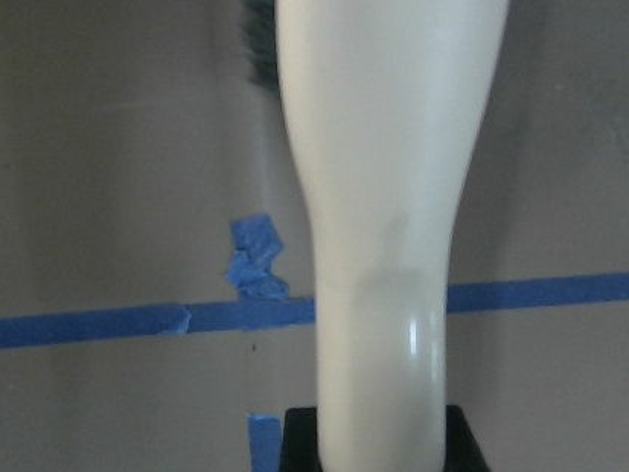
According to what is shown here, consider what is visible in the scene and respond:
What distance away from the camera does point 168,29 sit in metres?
0.166

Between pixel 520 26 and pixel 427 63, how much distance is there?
7.6 centimetres

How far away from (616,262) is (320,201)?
124 millimetres

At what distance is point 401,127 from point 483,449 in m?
0.158

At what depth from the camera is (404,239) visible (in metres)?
0.125

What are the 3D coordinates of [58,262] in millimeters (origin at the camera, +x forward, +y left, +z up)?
(192, 69, -7)

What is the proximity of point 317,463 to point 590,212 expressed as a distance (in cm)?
11.3

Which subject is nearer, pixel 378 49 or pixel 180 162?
pixel 378 49

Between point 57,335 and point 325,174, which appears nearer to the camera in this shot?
point 325,174

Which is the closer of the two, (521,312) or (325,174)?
(325,174)

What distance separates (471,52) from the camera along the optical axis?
0.112 metres

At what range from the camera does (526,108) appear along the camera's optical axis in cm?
18.4

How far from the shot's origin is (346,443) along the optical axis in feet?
0.418

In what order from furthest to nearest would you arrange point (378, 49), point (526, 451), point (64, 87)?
point (526, 451) > point (64, 87) > point (378, 49)

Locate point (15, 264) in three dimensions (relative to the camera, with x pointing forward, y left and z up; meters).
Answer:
(0.191, 0.080, -0.008)

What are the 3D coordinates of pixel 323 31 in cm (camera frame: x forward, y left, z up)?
(10.7, -0.1, 3.1)

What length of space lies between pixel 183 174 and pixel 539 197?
0.098 m

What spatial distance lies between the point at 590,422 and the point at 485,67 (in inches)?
6.37

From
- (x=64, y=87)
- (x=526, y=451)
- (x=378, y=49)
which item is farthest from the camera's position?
(x=526, y=451)

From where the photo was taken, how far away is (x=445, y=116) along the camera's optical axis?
11.6 centimetres

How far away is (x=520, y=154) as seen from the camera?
190 millimetres

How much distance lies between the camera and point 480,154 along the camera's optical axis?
0.618ft

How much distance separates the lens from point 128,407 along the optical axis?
216 mm
